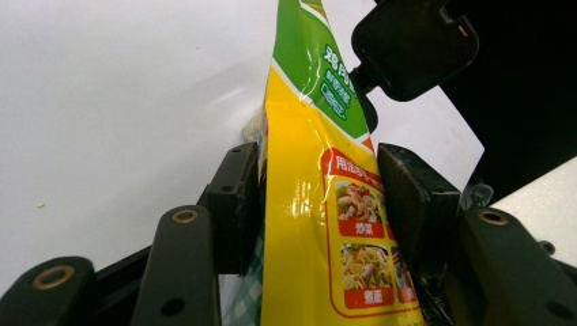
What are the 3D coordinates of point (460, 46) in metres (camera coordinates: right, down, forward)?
(0.116, -0.079, 0.198)

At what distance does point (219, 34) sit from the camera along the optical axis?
29.2 centimetres

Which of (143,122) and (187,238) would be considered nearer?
(187,238)

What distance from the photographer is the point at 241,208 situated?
3.04 inches

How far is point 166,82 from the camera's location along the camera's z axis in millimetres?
252

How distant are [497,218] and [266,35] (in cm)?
30.1

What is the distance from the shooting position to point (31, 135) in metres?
0.196

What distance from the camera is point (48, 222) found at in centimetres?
18.7

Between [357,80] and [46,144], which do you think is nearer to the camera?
[46,144]

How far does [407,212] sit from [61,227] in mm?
212

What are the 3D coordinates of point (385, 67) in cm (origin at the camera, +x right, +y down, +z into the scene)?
(7.7, -7.6, 23.3)

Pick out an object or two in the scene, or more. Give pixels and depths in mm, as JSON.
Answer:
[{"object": "black lid", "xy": [414, 44], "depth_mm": 213}, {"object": "bag", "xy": [320, 136], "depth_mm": 91}]

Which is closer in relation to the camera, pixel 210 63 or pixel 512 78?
pixel 210 63

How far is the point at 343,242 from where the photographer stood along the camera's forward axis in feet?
0.256

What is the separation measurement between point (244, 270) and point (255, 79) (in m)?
0.244

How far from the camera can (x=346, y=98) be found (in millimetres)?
105

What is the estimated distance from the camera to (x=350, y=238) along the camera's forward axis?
0.259 feet

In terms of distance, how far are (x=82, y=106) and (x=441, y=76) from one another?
26.4 centimetres
